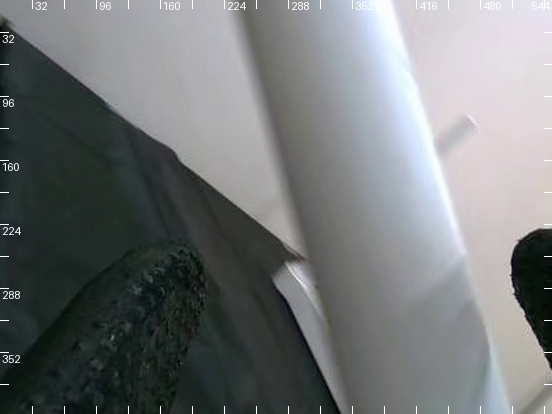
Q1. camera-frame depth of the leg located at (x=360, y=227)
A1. about 90 millimeters

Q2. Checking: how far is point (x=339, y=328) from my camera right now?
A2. about 92 millimeters

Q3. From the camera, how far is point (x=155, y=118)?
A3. about 872 millimeters

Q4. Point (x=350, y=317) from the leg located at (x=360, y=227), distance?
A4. about 16 millimeters

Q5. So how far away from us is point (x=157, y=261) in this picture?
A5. about 88 millimeters

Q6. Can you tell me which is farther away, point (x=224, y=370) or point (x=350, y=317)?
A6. point (x=224, y=370)

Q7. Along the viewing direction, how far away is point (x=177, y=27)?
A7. about 826 millimeters

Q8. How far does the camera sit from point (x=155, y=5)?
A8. about 807 millimeters

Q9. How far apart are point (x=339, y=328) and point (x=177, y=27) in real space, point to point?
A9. about 811 millimeters

